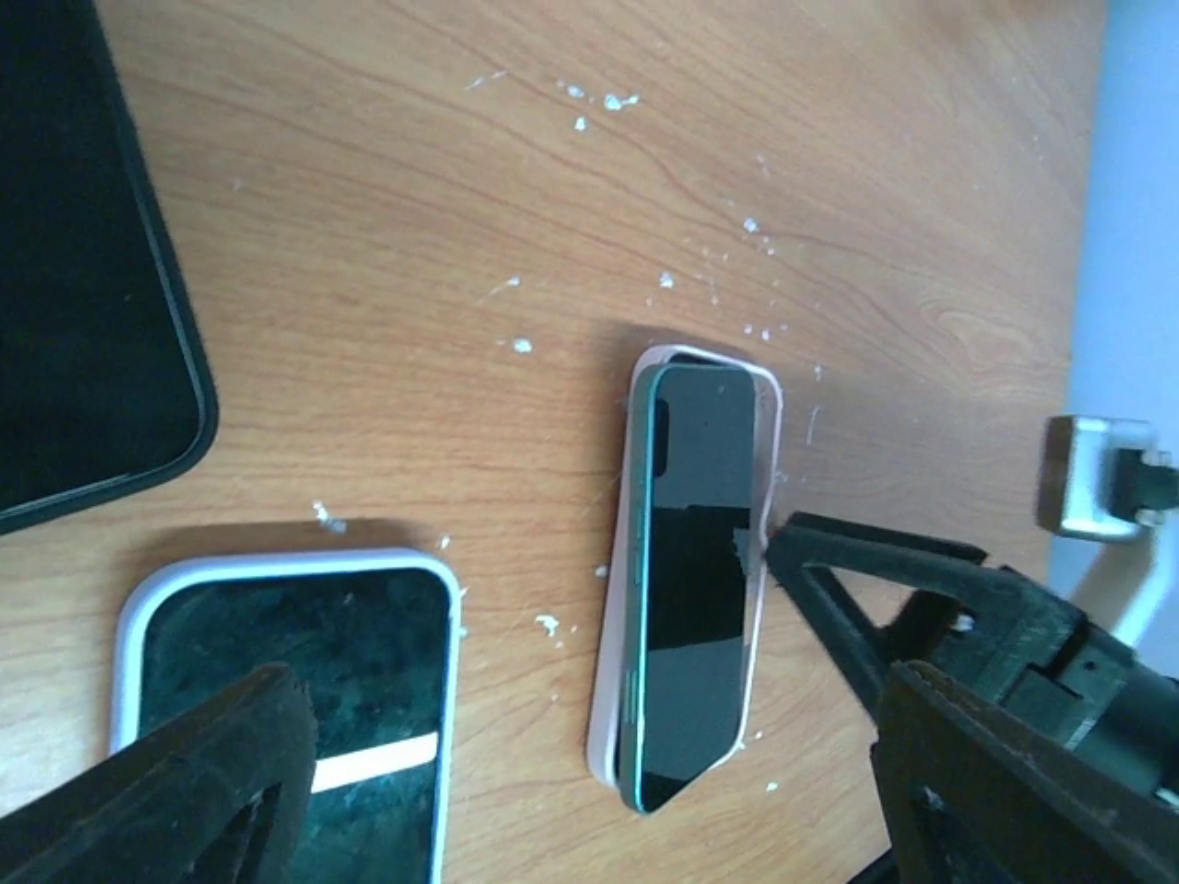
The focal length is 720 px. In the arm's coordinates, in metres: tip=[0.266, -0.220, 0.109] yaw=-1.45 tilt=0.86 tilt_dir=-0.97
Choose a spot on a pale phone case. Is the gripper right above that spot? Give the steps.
Pale phone case: at (770, 404)
Going straight down, the gripper lands at: (304, 583)
Offset right in the picture ~ 0.190 m
Offset up in the picture ~ 0.036 m
Picture right, in the arm's axes = (cos(yaw), sin(yaw)) = (cos(-1.45), sin(-1.45)) = (0.121, -0.993)
Picture up, in the arm's axes = (-sin(yaw), cos(yaw)) = (0.993, 0.121)
Move = offset right * picture right + offset up * picture up = 0.190 * (0.121, -0.993) + 0.036 * (0.993, 0.121) = (0.059, -0.184) m
New position = tip + move = (0.266, -0.220) + (0.059, -0.184) = (0.325, -0.404) m
Distance to move = sqrt(0.059**2 + (-0.184)**2) = 0.193 m
Lined up (within 0.02 m)? 0.193 >= 0.02, so no
